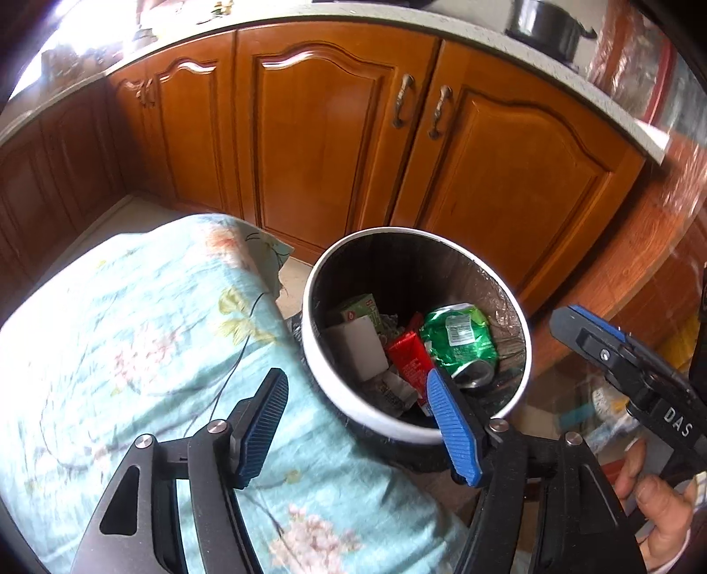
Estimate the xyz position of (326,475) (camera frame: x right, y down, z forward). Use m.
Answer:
(-0.021, 0.120, 0.159)

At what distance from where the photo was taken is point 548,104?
0.28m

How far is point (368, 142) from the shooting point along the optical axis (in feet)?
1.51

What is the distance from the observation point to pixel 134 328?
195 millimetres

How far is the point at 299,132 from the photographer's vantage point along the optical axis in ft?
1.61

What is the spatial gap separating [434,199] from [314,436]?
49.3 centimetres

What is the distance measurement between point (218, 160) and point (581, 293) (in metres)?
1.04

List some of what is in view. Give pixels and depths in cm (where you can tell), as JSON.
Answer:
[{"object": "crushed green can", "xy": [460, 340], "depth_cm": 29.1}, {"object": "round white-rimmed bin", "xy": [318, 367]}, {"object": "floral blue cloth", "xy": [133, 353], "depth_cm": 18.3}]

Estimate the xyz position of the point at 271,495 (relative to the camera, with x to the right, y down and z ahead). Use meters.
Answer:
(-0.058, 0.134, 0.145)

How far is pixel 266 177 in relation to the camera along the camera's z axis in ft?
2.01

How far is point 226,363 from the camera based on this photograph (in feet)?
0.63

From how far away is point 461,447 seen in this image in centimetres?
7.4

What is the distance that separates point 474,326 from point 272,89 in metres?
0.57

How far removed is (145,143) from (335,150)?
2.607 ft

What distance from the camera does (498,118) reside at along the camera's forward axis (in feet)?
1.15

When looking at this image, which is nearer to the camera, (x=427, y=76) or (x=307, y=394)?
(x=307, y=394)

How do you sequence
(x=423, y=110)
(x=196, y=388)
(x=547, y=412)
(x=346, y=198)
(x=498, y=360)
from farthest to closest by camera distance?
(x=547, y=412)
(x=346, y=198)
(x=423, y=110)
(x=498, y=360)
(x=196, y=388)

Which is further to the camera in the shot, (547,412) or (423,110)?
(547,412)
